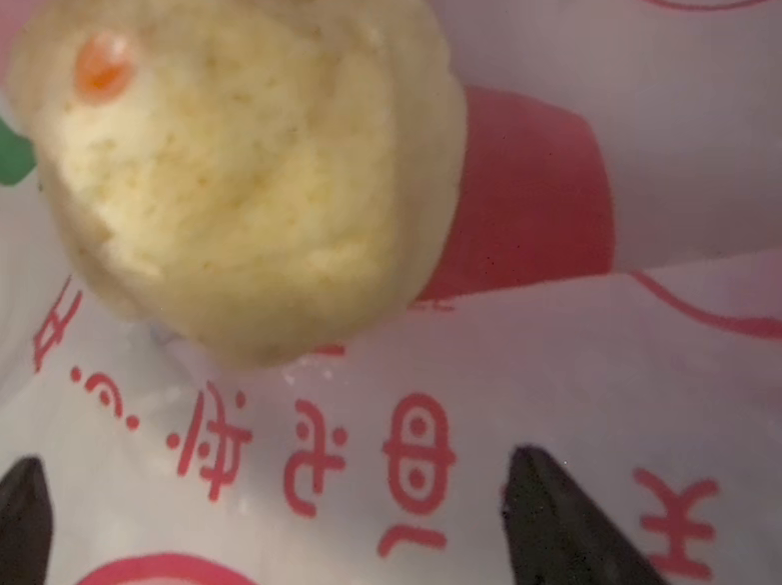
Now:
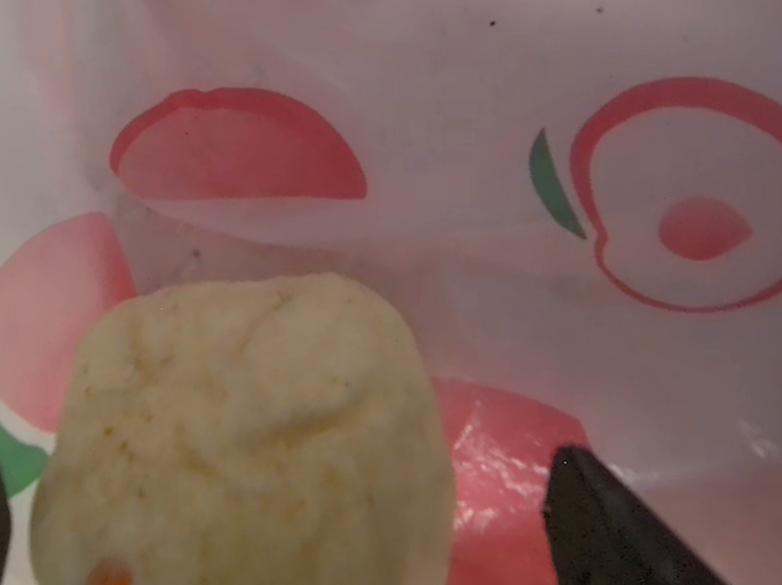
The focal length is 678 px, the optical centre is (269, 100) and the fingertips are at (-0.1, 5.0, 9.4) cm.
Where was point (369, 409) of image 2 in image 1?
out of view
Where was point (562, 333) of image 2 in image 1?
[573, 30]
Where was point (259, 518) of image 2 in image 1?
[271, 24]
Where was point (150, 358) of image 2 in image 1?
out of view
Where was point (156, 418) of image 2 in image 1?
out of view
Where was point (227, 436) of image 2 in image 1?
out of view
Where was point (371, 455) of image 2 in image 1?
[388, 22]
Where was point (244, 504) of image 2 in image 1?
[254, 11]
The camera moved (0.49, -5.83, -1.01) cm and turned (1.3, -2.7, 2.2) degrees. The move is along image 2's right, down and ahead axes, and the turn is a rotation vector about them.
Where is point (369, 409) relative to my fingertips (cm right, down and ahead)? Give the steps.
Same point in image 1: out of view, so can't triangulate
Depth ≈ 10.0 cm
Right of the camera ≈ 1.5 cm
Down from the camera ≈ 4.3 cm
From the fingertips = (right, down, depth) - fingertips = (1.5, 4.3, 10.0) - (-0.1, 5.0, 9.4) = (1.6, -0.7, 0.6) cm
Between the fingers? maybe
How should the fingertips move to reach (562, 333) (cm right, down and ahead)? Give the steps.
Same point in image 1: (573, 30)
Lens distortion: small
With the camera's turn undone = (573, 30) rotated by (-1.3, 2.7, -2.2) degrees = (609, 32)
Disparity in y = 32 - 333 = -301 px
Pixels from centre = 32 - 100 = -68 px
Depth = (focal length * move down - pixels from centre * move ahead) / disparity = (678 * (-5.83) - (-68) * (-1.01)) / (-301) = (-3952.74 - 68.68) / (-301) = -4021.42 / (-301) = 13.4 cm
Right of the camera ≈ 5.8 cm
Down from the camera ≈ 4.3 cm
From the fingertips = (right, down, depth) - fingertips = (5.8, 4.3, 13.4) - (-0.1, 5.0, 9.4) = (5.9, -0.7, 4.0) cm
Between the fingers? no
